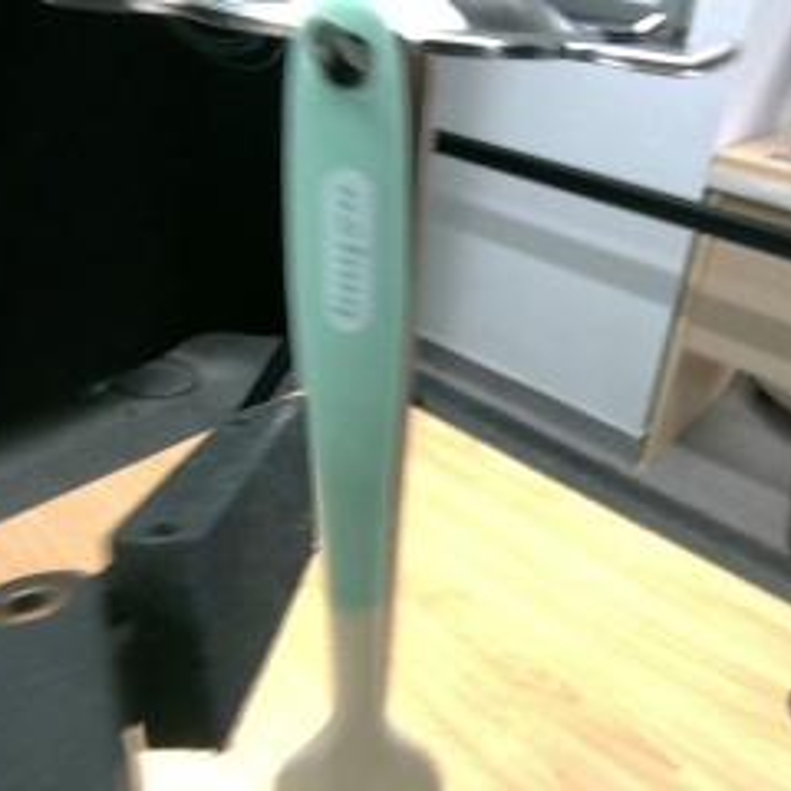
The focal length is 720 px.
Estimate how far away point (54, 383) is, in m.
1.58
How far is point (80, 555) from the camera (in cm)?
52.8
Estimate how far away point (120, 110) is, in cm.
144.1
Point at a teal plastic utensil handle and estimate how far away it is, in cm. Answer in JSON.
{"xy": [347, 120], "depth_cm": 9.9}
